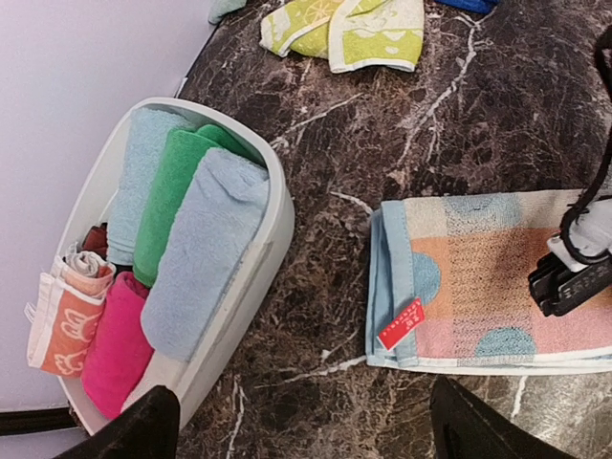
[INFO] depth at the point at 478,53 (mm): 255
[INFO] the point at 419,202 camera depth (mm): 230
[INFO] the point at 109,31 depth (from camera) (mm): 330
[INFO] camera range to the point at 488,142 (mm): 238
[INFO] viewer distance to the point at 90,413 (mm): 279
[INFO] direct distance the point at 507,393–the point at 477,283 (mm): 91
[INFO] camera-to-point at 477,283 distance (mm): 209
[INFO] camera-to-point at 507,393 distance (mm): 190
